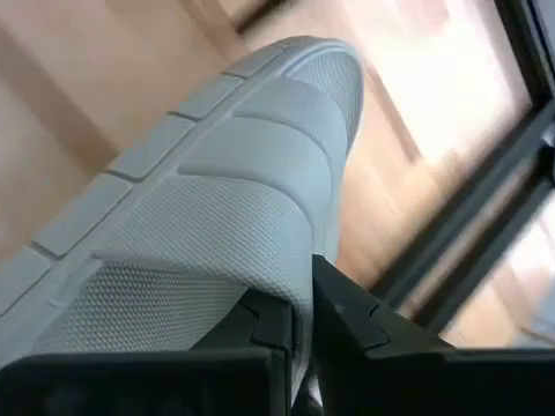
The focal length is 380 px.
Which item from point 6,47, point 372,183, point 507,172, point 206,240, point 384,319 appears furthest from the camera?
point 507,172

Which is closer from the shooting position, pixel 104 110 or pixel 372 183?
pixel 104 110

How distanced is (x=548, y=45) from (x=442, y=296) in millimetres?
254

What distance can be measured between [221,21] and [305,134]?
0.469ft

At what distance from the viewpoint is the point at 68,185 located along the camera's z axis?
0.207 meters

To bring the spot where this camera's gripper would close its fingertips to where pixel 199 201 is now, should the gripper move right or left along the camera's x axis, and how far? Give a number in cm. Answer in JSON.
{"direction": "left", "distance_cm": 2.9}

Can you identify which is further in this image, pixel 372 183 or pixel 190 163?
pixel 372 183

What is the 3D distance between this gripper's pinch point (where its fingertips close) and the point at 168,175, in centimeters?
4.9

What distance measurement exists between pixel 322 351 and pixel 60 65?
0.645 ft

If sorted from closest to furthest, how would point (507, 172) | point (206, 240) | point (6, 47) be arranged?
point (206, 240), point (6, 47), point (507, 172)

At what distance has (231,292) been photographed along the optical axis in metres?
0.094

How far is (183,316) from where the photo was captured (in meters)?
0.101

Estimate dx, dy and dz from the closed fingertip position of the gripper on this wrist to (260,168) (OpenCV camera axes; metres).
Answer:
(-0.013, -0.029, 0.001)

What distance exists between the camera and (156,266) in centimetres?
9.2

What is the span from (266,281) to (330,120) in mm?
76

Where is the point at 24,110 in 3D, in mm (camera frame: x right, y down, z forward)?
(-130, -50, 189)

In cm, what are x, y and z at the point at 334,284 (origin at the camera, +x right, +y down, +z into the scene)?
(1.3, 1.7, 8.6)

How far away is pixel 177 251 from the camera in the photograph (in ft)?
0.305

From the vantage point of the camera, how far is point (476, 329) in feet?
1.278

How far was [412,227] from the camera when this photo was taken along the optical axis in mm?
334

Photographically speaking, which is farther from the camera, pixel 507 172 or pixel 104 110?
pixel 507 172

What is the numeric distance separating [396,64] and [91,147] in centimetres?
22.9

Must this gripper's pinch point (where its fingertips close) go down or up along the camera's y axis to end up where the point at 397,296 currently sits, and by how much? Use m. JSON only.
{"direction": "down", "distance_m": 0.059}

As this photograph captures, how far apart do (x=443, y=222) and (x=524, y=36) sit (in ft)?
0.615

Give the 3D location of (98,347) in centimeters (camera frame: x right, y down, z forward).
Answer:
(-4.4, 3.5, 9.3)

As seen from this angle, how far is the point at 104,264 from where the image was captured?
94 mm

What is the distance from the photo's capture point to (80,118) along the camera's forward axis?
201 millimetres
